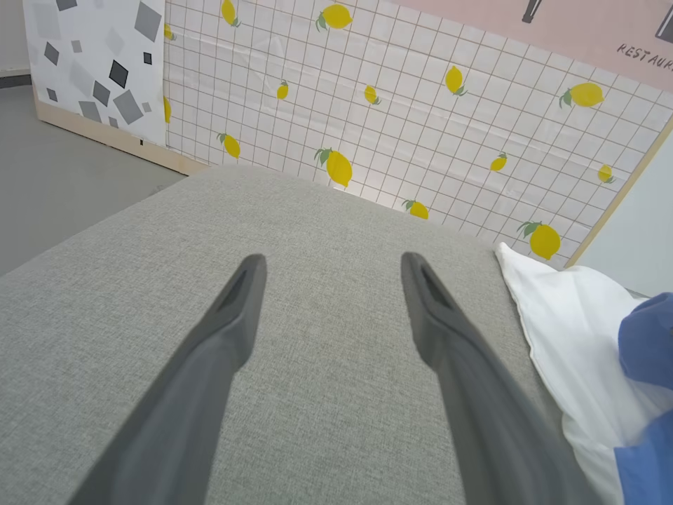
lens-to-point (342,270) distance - 316 millimeters
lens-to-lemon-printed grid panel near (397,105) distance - 848 millimeters
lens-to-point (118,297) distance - 240 millimeters
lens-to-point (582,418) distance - 245 millimeters
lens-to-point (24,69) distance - 1350 millimeters
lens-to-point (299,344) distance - 240 millimeters
